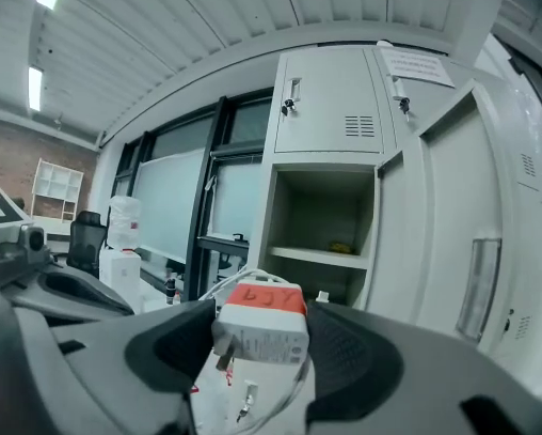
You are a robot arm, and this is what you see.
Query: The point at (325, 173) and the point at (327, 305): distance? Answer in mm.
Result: about 413 millimetres
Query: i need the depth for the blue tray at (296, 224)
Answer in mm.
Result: not visible
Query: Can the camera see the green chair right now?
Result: no
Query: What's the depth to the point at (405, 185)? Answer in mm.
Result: about 212 millimetres
